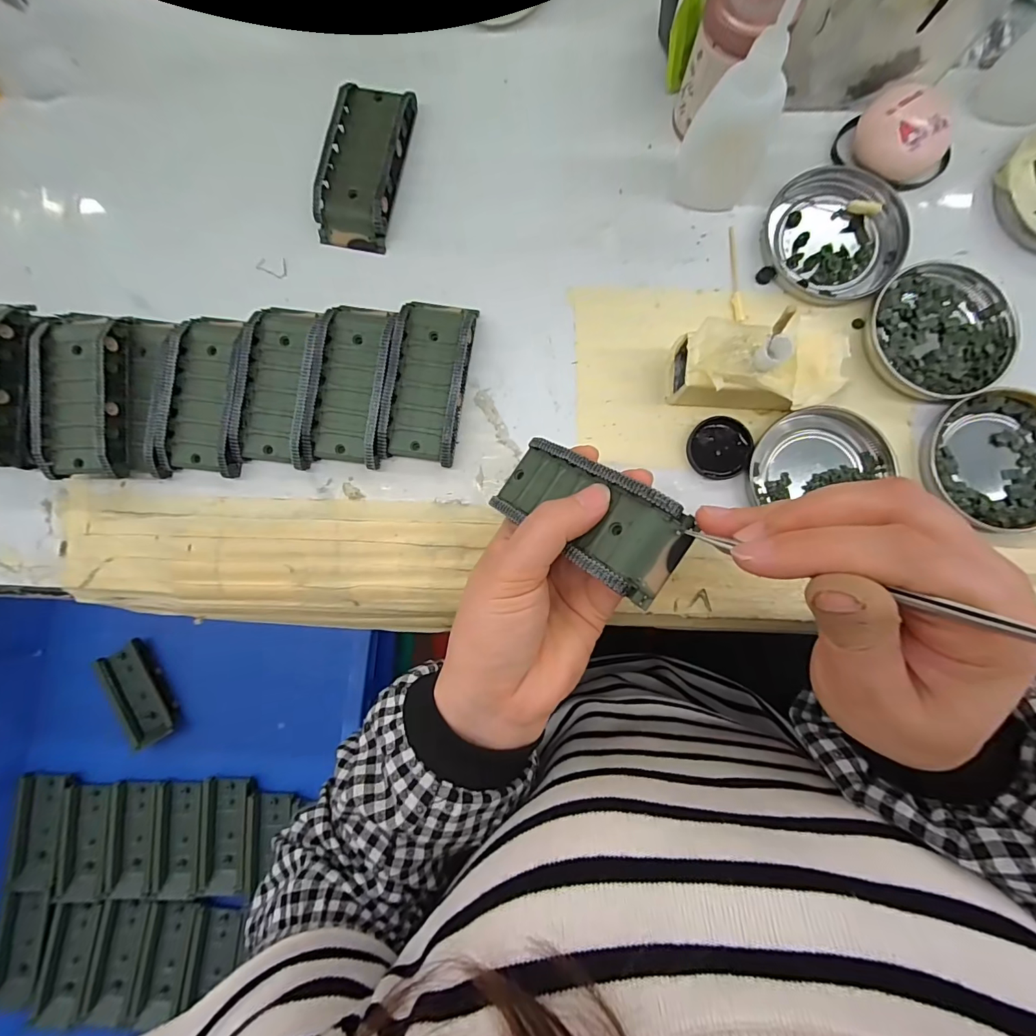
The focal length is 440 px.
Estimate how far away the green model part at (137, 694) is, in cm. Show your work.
Edges: (120, 649), (165, 739)
Physical size ~ 9.7 cm
Apparent size = sqrt((165 - 120)**2 + (739 - 649)**2) = 101 px
Depth = focal length * physical size / apparent size = 440 * 9.7 / 101 = 42.3 cm
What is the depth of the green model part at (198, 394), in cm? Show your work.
Edges: (207, 318), (182, 469)
Physical size ~ 9.3 cm
Apparent size = sqrt((207 - 182)**2 + (469 - 318)**2) = 153 px
Depth = focal length * physical size / apparent size = 440 * 9.3 / 153 = 26.7 cm
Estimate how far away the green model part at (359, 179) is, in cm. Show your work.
Edges: (379, 90), (342, 248)
Physical size ~ 10.0 cm
Apparent size = sqrt((379 - 342)**2 + (248 - 90)**2) = 162 px
Depth = focal length * physical size / apparent size = 440 * 10.0 / 162 = 27.2 cm
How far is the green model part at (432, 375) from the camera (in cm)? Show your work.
Edges: (440, 305), (416, 459)
Physical size ~ 9.2 cm
Apparent size = sqrt((440 - 416)**2 + (459 - 305)**2) = 156 px
Depth = focal length * physical size / apparent size = 440 * 9.2 / 156 = 25.9 cm
